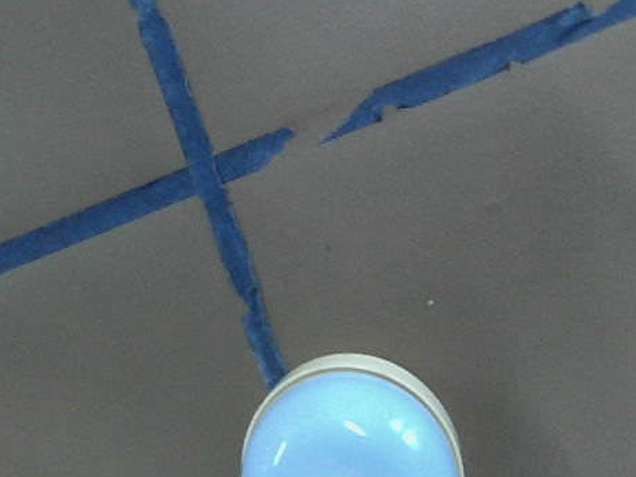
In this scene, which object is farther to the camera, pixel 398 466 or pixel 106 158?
pixel 106 158

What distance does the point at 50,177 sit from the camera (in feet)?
0.704

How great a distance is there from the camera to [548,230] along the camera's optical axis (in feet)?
0.627

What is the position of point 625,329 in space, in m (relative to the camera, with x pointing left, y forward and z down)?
(-0.088, 0.188, 0.026)

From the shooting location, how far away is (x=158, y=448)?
21.0 cm

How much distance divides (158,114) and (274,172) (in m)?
0.045

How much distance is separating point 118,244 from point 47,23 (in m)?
0.082

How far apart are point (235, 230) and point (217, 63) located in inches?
2.18

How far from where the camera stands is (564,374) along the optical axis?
19.1 centimetres

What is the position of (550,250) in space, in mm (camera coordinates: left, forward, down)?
(-68, 191, 3)

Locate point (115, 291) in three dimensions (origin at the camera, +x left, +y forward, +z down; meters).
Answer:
(0.068, 0.211, 0.018)

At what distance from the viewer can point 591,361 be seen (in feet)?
0.623

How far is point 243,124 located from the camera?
204 millimetres

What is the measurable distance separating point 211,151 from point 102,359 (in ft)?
0.262

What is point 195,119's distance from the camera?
8.13 inches

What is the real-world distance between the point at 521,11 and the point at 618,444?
0.129 metres

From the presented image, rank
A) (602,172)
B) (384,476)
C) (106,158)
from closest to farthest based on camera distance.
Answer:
(384,476) → (602,172) → (106,158)

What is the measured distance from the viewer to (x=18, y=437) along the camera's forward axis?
21.8 cm

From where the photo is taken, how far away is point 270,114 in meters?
0.203

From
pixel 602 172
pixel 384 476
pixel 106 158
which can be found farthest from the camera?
pixel 106 158

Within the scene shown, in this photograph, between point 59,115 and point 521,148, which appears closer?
point 521,148

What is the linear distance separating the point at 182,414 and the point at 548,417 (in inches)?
4.45

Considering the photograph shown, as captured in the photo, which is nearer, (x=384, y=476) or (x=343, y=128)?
(x=384, y=476)
